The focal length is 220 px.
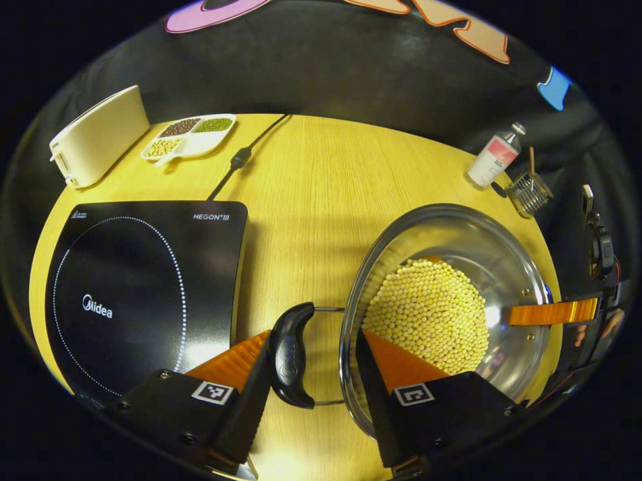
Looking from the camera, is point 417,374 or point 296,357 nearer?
point 417,374

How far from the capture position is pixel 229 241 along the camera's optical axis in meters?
0.152

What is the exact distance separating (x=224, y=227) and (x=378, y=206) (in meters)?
0.189

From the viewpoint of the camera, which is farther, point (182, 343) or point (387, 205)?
point (387, 205)

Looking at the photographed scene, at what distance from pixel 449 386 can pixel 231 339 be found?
13.0 centimetres

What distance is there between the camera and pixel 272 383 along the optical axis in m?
0.091

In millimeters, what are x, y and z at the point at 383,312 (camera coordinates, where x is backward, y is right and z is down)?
(-176, 55, 73)

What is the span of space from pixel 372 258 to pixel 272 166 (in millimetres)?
216

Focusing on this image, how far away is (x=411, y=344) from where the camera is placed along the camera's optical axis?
0.536 ft

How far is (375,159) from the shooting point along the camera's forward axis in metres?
0.321

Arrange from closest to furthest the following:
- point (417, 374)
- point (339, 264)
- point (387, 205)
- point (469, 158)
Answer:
point (417, 374), point (339, 264), point (387, 205), point (469, 158)

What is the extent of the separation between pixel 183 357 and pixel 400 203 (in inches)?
11.97

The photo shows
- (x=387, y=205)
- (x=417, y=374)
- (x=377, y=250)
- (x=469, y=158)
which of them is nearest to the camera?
(x=417, y=374)

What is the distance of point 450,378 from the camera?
59 millimetres

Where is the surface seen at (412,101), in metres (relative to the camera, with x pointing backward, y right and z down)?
(-0.309, 0.177, -0.309)

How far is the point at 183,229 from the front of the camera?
151mm

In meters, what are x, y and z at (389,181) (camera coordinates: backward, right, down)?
(-0.297, 0.102, -0.100)

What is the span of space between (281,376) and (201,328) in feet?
0.223

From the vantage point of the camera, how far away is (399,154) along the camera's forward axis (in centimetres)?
34.4

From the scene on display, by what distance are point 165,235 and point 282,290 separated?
11.9 cm

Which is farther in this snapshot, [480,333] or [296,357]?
[480,333]

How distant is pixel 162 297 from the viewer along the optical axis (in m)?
0.122

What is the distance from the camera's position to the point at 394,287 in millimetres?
189
